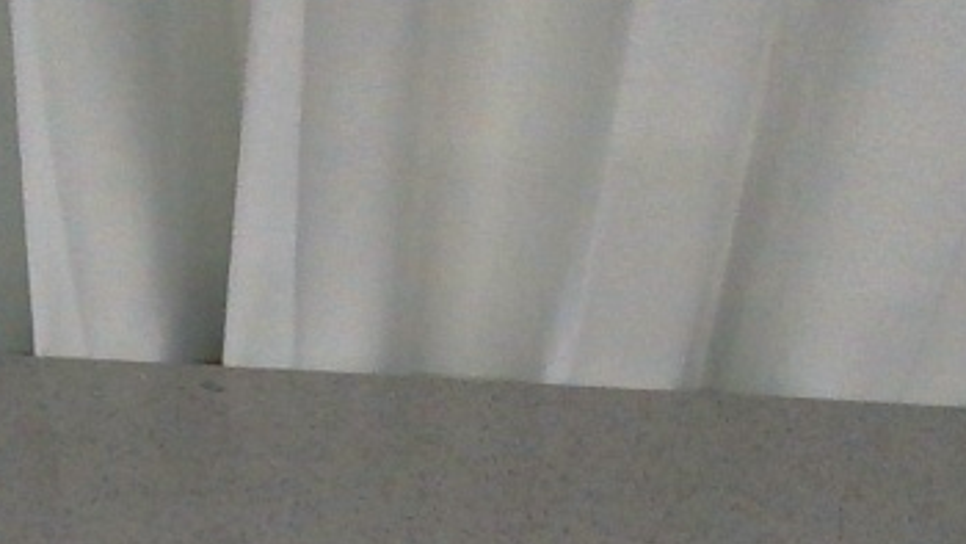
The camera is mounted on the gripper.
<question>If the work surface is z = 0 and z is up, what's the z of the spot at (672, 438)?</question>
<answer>0.0 cm.</answer>
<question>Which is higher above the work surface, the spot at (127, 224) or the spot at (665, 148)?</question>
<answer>The spot at (665, 148).</answer>
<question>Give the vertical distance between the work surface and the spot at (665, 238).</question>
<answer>10.1 cm.</answer>
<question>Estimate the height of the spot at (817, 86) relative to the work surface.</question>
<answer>18.9 cm.</answer>
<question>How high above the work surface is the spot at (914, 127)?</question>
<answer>17.4 cm.</answer>
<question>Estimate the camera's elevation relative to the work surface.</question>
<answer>33.6 cm.</answer>
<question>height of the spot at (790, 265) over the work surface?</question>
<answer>8.5 cm.</answer>
